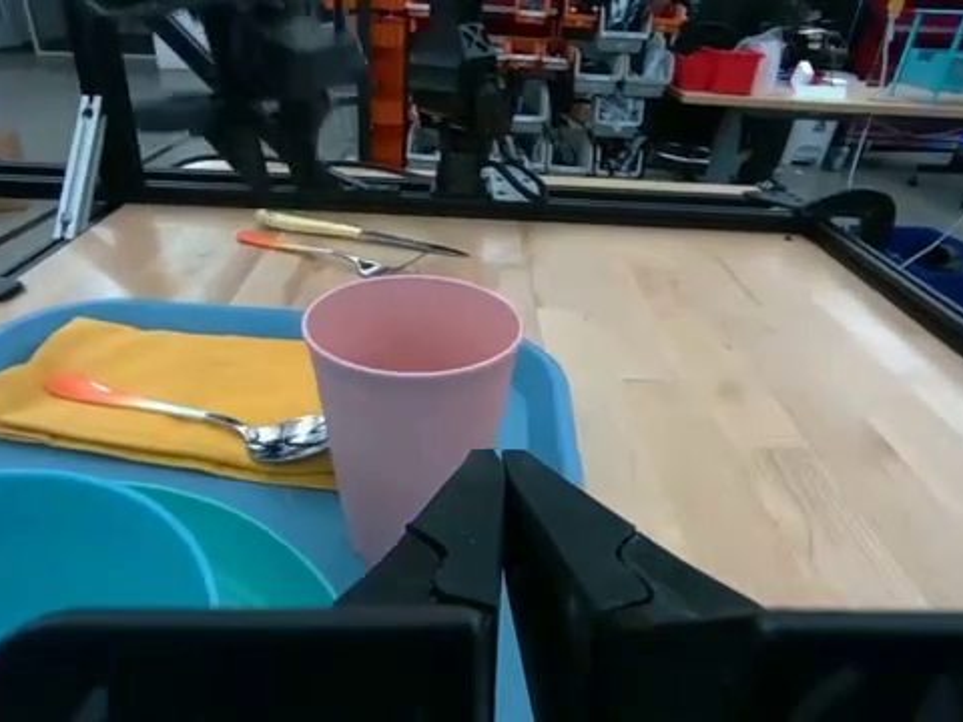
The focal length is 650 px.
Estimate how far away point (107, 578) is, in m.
0.198
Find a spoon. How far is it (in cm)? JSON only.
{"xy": [283, 442], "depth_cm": 32.0}
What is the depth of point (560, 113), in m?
2.128
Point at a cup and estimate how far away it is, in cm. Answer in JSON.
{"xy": [414, 337], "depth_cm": 27.0}
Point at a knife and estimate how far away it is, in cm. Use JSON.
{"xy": [271, 219], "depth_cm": 60.4}
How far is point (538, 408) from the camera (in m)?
0.355
